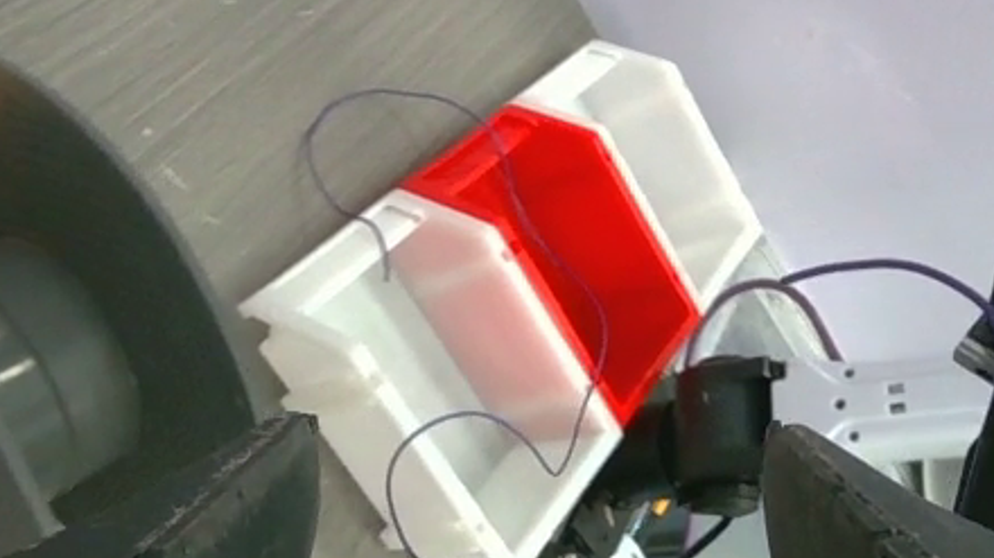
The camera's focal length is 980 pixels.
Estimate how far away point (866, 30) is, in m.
0.716
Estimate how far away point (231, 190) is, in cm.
49.7
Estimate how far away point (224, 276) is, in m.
0.484
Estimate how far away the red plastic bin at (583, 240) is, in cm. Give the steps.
Real span ~ 18.3 cm
Opposite edges: (475, 132), (676, 350)
Apparent span = sqrt((676 - 475)**2 + (350 - 132)**2) = 297 px
Distance from the camera = focal length * real span / apparent span = 980 * 18.3 / 297 = 60.4 cm
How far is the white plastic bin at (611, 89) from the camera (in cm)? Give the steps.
Real span ~ 18.9 cm
Opposite edges: (571, 57), (749, 252)
Apparent span = sqrt((749 - 571)**2 + (252 - 57)**2) = 264 px
Distance from the camera = focal length * real span / apparent span = 980 * 18.9 / 264 = 70.2 cm
